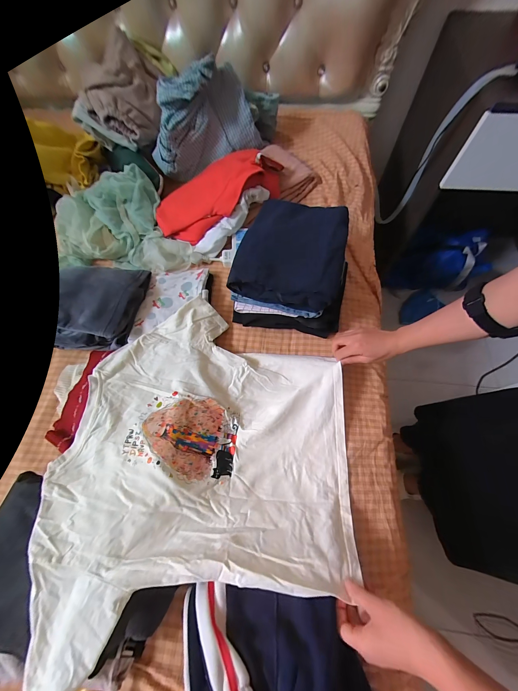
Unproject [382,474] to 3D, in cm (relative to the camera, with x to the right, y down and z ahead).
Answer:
(23.7, 24.9, 48.3)

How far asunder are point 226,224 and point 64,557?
2.353 ft

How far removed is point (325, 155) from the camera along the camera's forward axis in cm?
81.9

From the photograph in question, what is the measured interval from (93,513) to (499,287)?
656 millimetres

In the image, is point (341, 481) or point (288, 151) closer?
point (341, 481)

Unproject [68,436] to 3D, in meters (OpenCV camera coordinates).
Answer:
(-0.356, 0.170, 0.469)

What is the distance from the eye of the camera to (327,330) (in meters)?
0.562

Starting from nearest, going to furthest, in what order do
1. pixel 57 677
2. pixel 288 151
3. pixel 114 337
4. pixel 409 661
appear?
pixel 409 661, pixel 57 677, pixel 114 337, pixel 288 151

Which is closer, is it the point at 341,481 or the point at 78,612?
the point at 78,612

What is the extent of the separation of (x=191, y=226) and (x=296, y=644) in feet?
2.647

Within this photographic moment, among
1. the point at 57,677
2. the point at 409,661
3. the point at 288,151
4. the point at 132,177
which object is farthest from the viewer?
the point at 288,151

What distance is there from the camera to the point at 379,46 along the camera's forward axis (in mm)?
803

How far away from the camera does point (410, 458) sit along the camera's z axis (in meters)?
0.942

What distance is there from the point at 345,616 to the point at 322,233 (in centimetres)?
62.4

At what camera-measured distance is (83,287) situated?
0.550 m

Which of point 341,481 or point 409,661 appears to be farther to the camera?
point 341,481

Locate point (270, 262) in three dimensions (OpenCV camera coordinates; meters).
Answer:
(0.022, -0.163, 0.490)

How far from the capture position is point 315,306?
489 mm

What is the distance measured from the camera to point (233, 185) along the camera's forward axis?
2.076ft

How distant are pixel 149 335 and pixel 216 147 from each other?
24.46 inches

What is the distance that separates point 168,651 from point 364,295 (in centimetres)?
76.8

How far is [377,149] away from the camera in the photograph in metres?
1.127

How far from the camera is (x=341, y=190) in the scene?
2.491 feet
